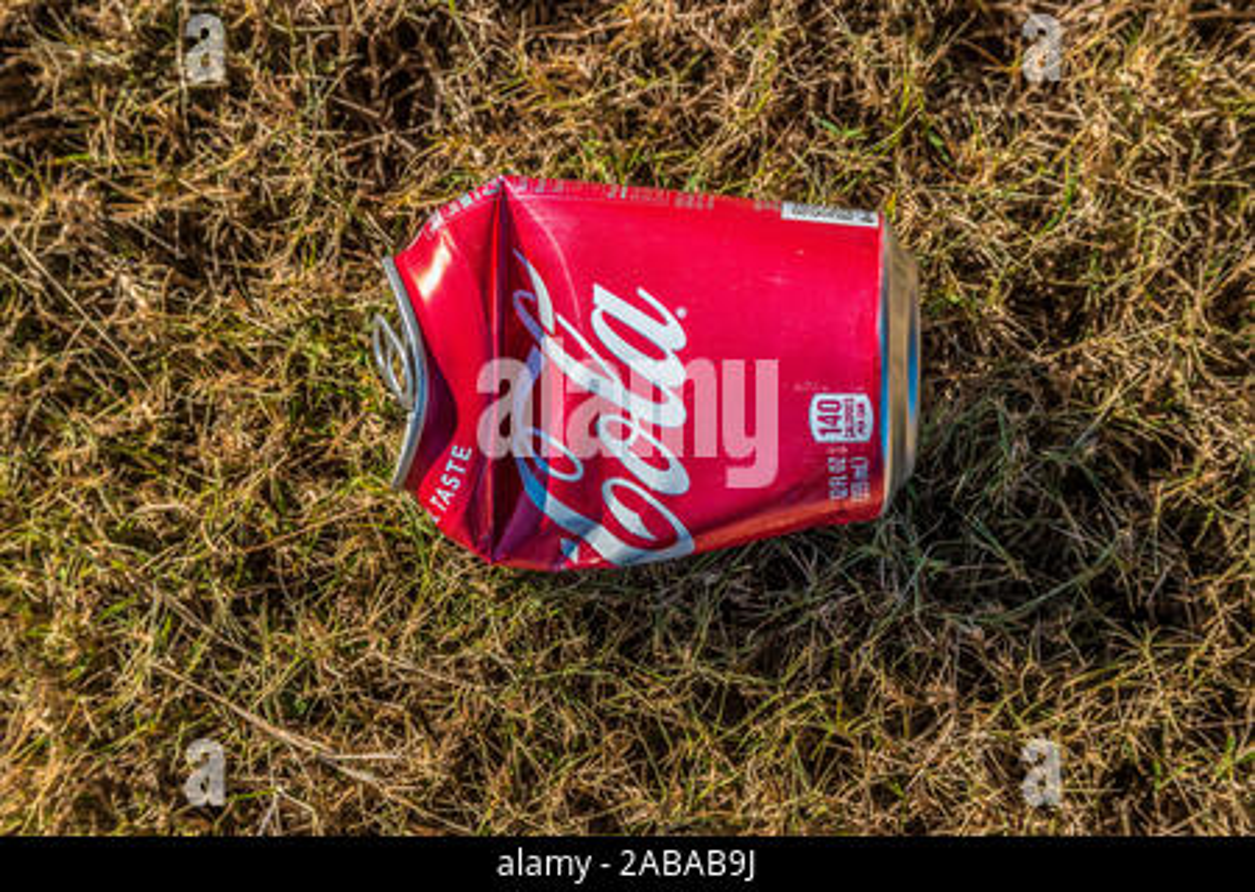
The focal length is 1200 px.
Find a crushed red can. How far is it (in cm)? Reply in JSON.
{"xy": [648, 372], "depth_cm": 23.5}
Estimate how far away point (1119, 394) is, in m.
0.302
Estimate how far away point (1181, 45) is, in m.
0.301
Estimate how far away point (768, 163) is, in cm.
30.6
